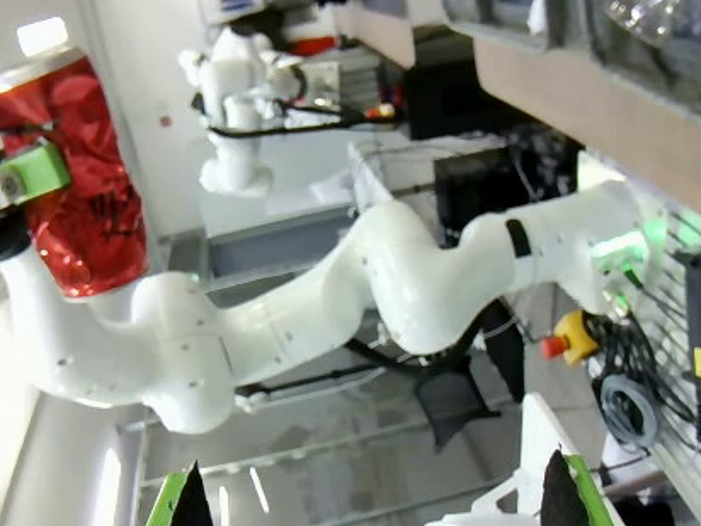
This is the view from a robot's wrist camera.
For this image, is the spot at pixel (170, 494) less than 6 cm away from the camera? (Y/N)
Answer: N
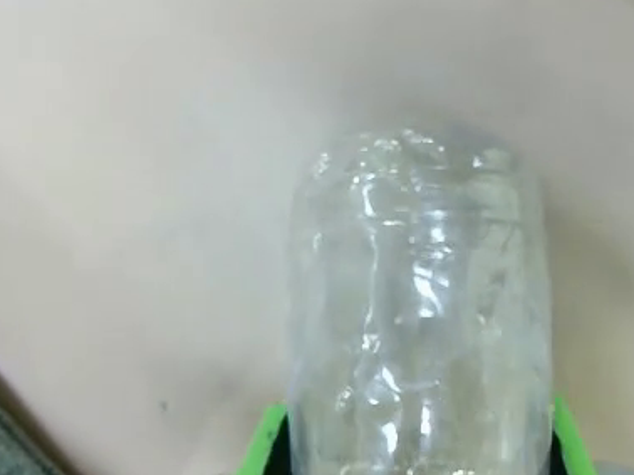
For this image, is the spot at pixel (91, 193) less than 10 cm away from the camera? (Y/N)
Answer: N
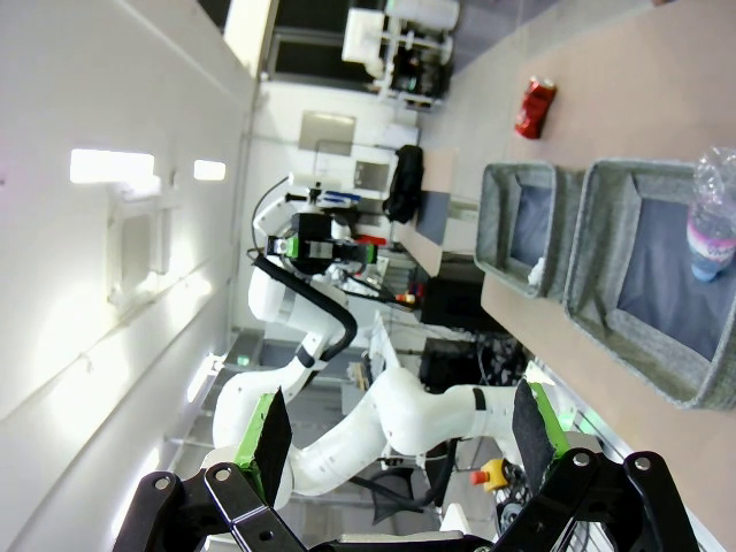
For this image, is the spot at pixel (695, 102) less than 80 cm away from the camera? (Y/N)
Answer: Y
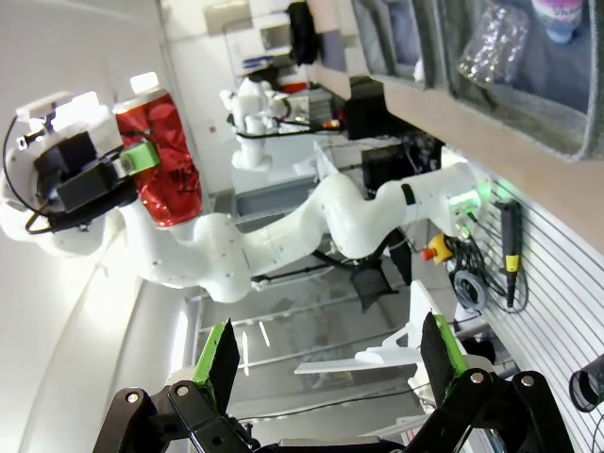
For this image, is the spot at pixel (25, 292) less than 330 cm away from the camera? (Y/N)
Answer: Y
